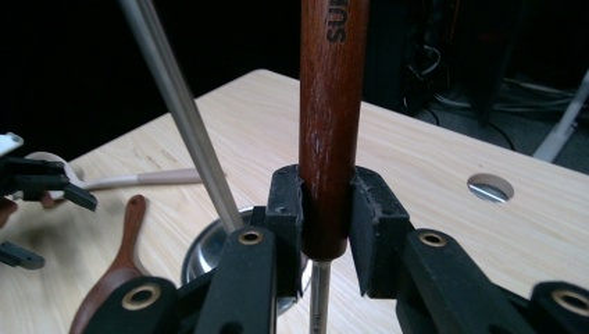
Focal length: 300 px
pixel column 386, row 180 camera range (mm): 396
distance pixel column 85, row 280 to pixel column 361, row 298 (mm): 306
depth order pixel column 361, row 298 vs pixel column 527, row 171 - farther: pixel column 527, row 171
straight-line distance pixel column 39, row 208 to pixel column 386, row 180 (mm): 505
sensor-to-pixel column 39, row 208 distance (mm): 446
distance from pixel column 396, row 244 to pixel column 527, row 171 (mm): 403
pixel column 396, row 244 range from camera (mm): 74
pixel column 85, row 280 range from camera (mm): 340
